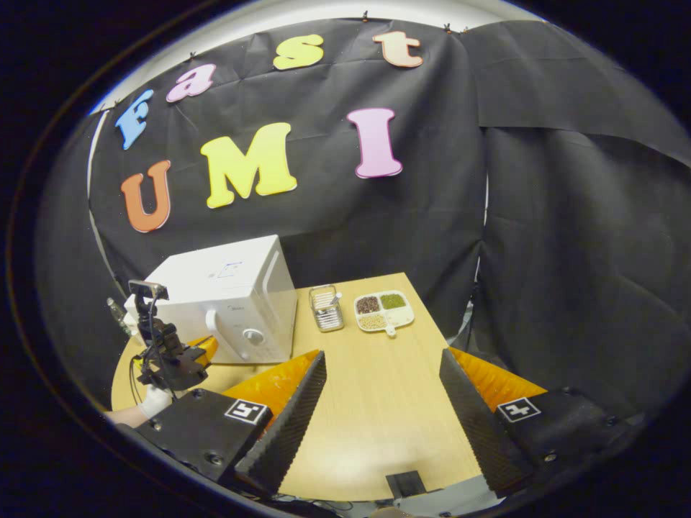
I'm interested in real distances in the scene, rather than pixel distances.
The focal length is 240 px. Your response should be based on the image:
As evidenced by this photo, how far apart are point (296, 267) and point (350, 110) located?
2.349ft

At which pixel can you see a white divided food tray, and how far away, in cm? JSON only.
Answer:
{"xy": [382, 312], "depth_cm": 65.2}

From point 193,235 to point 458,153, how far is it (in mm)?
1121

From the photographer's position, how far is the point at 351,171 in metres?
0.767

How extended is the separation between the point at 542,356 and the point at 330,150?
1263mm

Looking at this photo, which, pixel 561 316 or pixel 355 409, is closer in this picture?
pixel 355 409

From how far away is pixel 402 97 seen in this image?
24.59 inches

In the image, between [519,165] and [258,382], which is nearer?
[258,382]

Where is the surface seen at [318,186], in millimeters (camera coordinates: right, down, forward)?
(-102, -294, 789)

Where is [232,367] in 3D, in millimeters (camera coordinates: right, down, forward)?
(-322, 331, 512)

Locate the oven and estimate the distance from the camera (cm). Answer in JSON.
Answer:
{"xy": [227, 296], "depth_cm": 39.4}

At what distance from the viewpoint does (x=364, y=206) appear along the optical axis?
828 mm

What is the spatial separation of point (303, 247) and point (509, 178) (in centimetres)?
84.0

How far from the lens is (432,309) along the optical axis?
111.3 cm

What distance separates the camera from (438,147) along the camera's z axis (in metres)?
0.726

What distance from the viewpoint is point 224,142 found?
68.0 cm

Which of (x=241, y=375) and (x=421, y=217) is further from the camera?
(x=421, y=217)

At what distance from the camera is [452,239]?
0.905 m

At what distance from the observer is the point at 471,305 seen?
1181 mm
